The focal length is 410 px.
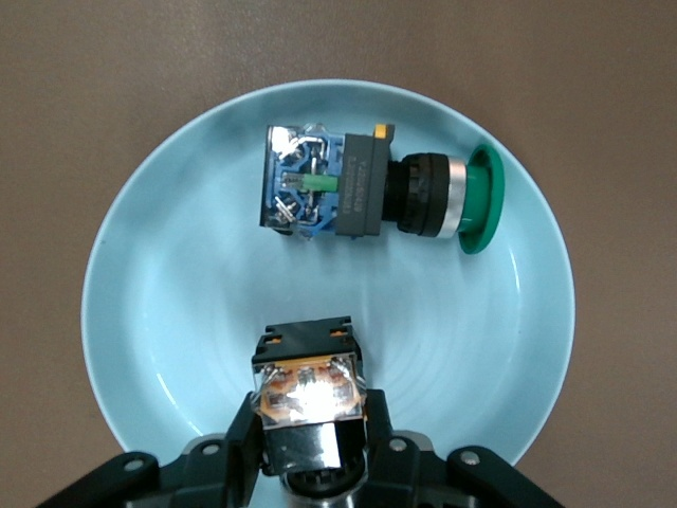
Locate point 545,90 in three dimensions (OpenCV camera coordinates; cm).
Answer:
(7.9, -6.6, 15.9)

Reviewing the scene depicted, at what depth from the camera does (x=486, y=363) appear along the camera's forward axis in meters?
0.178

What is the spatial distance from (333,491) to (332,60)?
153 mm

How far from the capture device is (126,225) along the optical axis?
14.7 cm

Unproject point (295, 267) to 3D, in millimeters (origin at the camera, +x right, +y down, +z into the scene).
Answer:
(-19, 3, 165)

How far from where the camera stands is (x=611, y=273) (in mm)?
174

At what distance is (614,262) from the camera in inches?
6.83

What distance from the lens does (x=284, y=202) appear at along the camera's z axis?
5.24 inches

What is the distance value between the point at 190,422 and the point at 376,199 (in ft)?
0.411

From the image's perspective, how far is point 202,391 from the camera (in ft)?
0.569

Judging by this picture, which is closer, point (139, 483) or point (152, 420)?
point (139, 483)

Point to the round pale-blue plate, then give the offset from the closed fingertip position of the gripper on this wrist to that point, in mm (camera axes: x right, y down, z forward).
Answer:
(138, 316), offset (-71, -39, -1)

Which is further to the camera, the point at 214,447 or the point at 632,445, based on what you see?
the point at 632,445

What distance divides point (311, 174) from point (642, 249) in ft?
0.478

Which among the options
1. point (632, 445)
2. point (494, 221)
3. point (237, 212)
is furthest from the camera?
point (632, 445)

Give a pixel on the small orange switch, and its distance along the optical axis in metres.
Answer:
[309, 394], 0.135 metres

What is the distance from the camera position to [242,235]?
16.2cm

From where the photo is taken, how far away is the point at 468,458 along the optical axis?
0.350 feet

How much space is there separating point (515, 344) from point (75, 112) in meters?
0.197
